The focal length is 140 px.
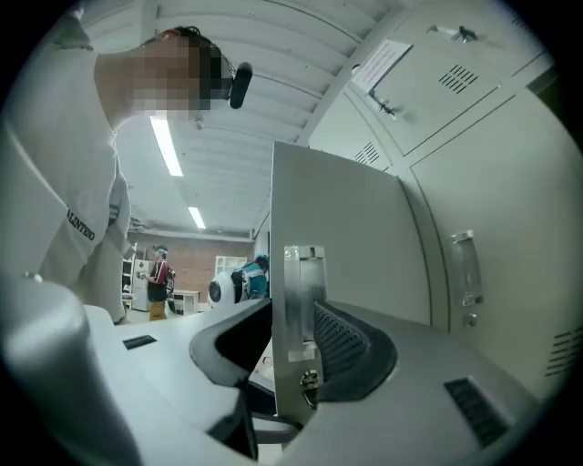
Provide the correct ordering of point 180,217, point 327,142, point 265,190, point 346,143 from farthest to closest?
1. point 180,217
2. point 265,190
3. point 327,142
4. point 346,143

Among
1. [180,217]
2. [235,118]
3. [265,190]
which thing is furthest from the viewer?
[180,217]

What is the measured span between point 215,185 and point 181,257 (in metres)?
3.109

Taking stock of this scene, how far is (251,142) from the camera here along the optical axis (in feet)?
5.477

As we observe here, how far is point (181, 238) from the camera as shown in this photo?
13.071ft

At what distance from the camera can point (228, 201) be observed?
302.7 cm

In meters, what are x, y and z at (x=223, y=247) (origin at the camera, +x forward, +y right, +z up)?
(4.444, -2.318, -0.496)

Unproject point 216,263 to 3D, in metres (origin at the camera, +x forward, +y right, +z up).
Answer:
(4.193, -2.481, -1.024)

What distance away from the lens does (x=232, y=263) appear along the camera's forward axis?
4.390m

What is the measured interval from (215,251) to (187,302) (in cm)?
195.7

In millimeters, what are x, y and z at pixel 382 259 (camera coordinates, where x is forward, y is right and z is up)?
(147, 109, -33)

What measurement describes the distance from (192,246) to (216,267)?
1101 mm

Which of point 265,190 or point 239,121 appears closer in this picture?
point 239,121

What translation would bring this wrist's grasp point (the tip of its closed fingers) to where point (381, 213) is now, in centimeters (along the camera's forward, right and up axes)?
(5.4, 12.4, 7.8)

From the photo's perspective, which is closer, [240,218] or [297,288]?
[297,288]

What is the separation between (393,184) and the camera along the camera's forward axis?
0.191 meters

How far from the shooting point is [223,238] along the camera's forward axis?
439.2 cm

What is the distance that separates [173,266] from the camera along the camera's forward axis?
12.036 feet

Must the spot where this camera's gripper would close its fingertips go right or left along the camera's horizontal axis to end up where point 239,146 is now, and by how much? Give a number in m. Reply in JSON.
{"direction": "left", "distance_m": 0.728}

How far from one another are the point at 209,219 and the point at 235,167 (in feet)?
7.935

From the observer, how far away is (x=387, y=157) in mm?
252

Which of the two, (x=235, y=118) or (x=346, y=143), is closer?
(x=346, y=143)

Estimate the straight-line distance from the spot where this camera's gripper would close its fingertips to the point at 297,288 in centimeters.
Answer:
1.6

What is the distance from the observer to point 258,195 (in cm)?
289.0

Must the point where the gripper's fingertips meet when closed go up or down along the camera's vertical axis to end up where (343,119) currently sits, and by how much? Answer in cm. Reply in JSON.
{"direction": "up", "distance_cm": 45.2}

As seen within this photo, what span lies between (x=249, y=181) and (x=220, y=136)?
3.303ft

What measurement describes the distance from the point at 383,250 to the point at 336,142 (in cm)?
44.7
